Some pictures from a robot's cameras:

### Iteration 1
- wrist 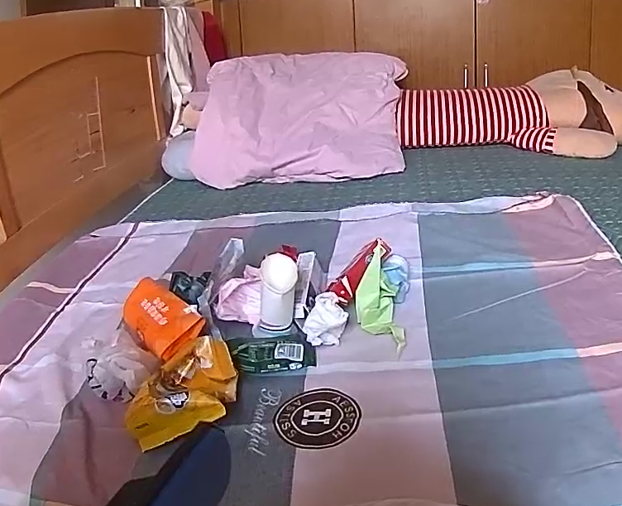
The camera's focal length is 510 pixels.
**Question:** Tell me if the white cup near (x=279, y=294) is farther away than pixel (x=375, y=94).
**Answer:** no

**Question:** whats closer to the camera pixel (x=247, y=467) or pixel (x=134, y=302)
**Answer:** pixel (x=247, y=467)

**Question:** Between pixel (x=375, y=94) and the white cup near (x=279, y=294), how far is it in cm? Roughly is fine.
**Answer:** 82 centimetres


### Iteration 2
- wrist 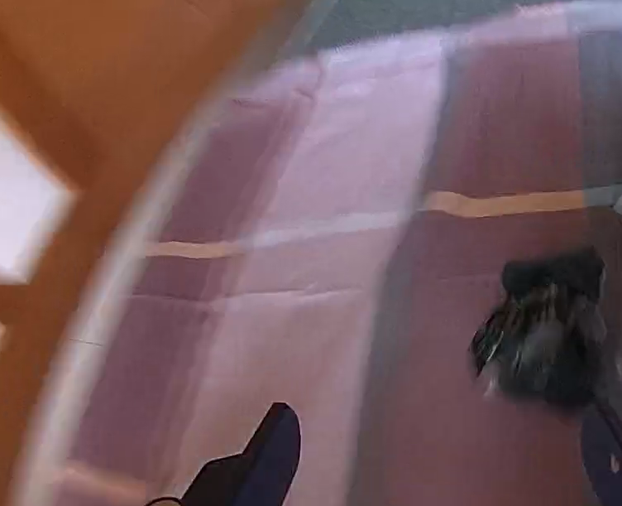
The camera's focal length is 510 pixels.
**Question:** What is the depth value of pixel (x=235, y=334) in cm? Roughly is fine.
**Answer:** 35 centimetres

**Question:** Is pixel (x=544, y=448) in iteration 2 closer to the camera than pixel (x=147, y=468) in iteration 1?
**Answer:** yes

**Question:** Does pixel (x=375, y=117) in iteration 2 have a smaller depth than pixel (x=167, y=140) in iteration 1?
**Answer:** yes

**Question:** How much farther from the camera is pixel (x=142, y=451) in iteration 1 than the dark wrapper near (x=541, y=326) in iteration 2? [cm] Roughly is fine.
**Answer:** 25 centimetres

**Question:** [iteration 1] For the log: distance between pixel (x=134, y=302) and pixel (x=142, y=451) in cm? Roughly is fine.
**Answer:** 21 centimetres

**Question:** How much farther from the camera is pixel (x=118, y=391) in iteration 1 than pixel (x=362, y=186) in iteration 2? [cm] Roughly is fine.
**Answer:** 14 centimetres

